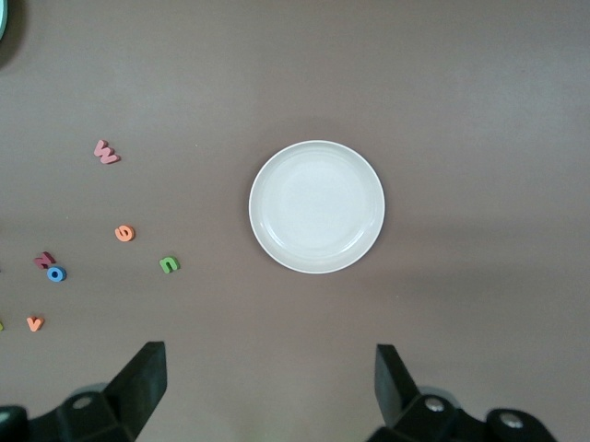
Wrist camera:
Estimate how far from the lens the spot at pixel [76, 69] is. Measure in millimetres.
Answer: 514
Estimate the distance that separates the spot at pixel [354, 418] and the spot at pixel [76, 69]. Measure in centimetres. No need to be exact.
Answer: 72
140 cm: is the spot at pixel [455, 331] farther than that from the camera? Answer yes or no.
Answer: No.
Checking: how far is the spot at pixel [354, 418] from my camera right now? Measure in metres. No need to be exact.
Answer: 0.62
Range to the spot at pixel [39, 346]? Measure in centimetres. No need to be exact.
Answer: 61
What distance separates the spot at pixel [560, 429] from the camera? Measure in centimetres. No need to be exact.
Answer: 61
